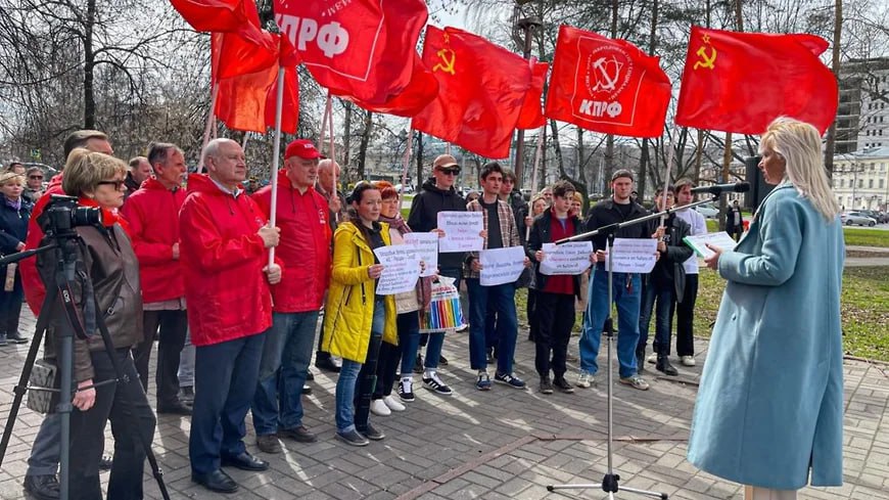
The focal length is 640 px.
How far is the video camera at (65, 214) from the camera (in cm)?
279.5
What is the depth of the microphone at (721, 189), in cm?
397.5
